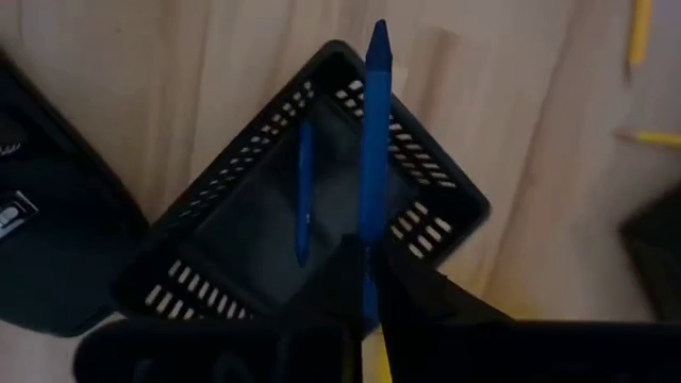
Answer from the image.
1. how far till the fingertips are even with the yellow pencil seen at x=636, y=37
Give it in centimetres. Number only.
14.4
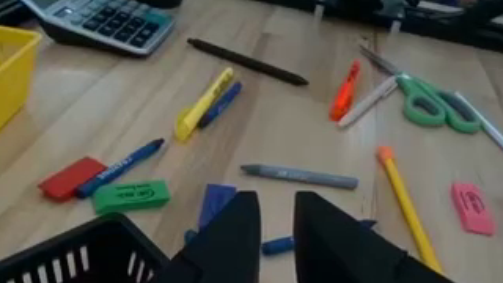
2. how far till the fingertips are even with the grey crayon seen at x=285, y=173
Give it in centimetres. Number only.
25.0
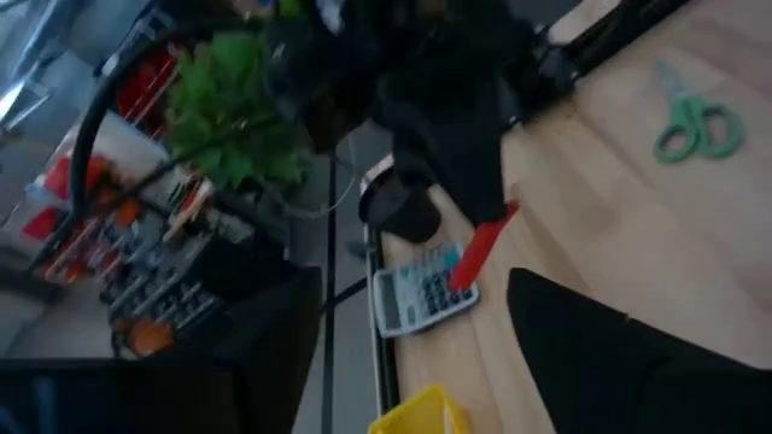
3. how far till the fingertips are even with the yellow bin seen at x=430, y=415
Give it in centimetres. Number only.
24.5
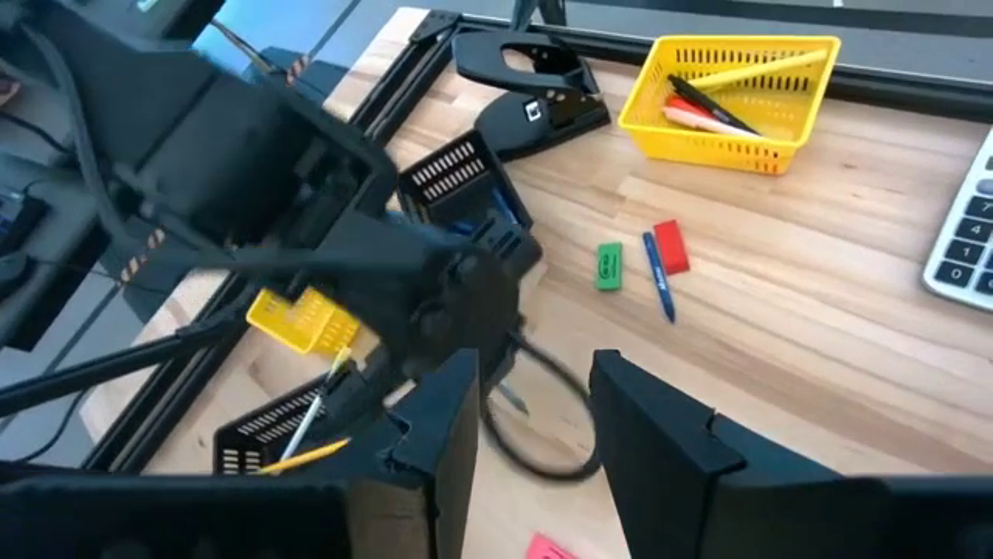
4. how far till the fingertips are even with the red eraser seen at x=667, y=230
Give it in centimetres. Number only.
34.1
